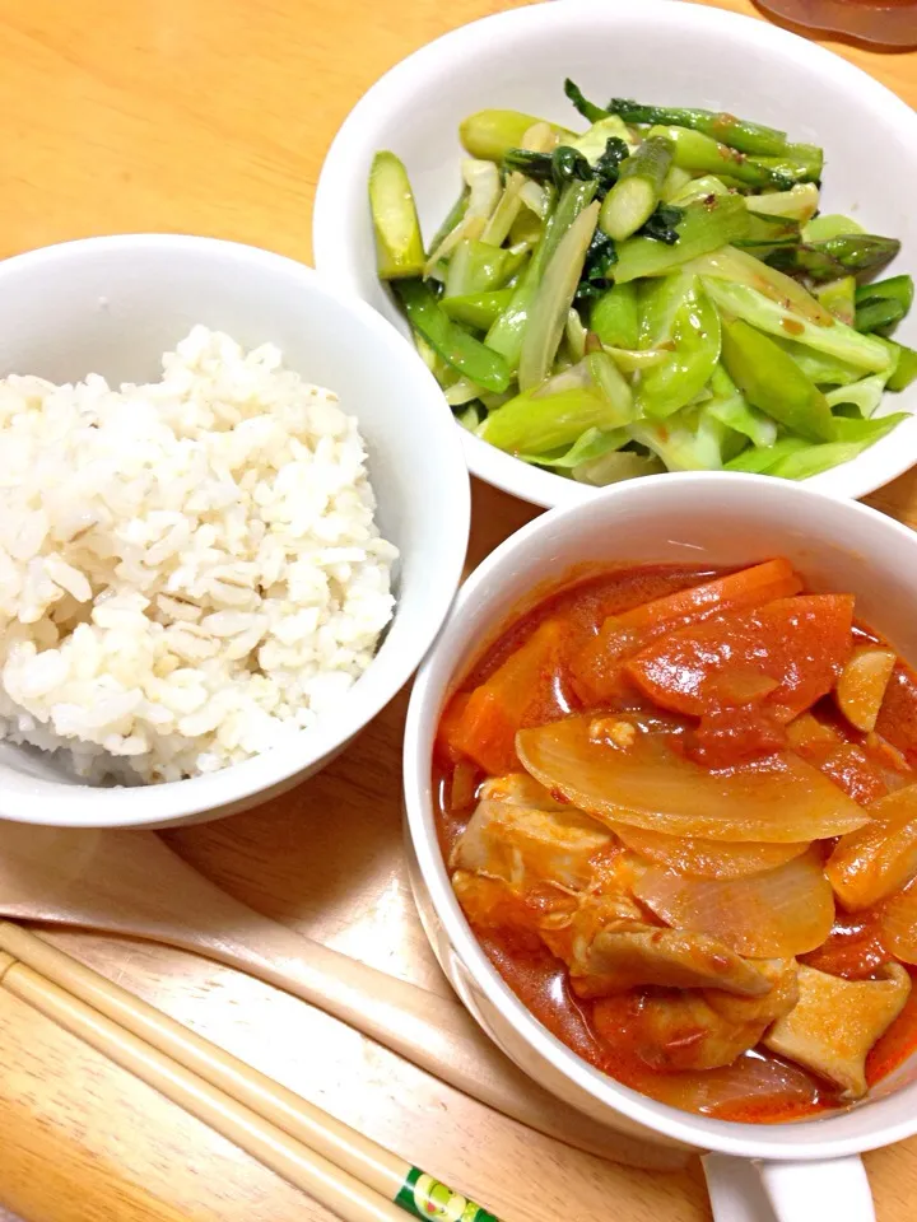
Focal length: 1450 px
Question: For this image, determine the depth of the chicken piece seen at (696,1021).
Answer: About 0.247 metres

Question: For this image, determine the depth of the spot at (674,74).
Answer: About 0.360 metres

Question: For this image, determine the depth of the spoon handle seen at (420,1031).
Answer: About 0.289 metres

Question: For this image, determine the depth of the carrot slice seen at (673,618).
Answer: About 0.278 metres

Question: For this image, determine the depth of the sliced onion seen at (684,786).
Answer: About 0.257 metres

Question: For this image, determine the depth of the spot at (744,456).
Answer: About 0.331 metres

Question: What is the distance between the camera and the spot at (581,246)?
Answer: About 0.324 metres

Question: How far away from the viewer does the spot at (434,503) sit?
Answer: About 0.277 metres

